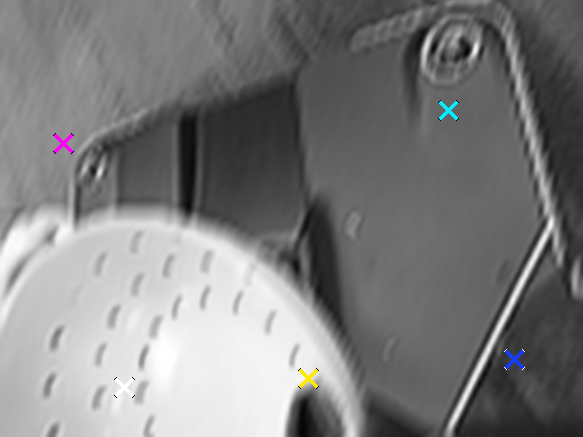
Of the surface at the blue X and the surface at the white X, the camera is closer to the surface at the white X.
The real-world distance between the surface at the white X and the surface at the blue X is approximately 62 cm.
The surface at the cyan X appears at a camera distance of 43 cm.
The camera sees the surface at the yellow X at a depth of 14 cm.
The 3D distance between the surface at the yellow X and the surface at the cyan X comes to 36 cm.
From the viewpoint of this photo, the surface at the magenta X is 110 cm away.
